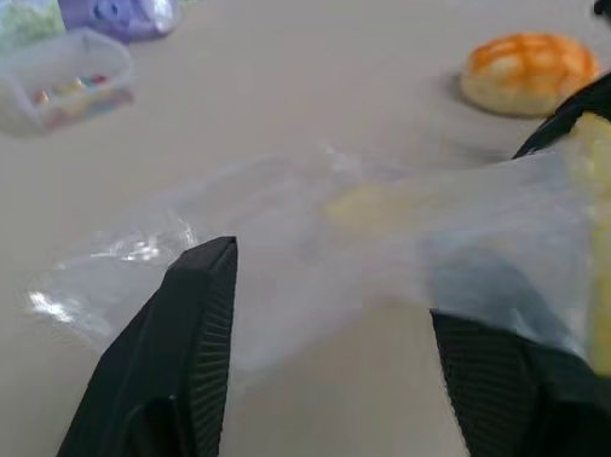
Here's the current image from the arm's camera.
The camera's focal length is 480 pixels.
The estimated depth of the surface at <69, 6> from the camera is 500 mm.
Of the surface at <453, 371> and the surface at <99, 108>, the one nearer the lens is the surface at <453, 371>.
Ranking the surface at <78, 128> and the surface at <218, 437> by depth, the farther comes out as the surface at <78, 128>.
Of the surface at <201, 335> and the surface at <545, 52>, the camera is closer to the surface at <201, 335>.
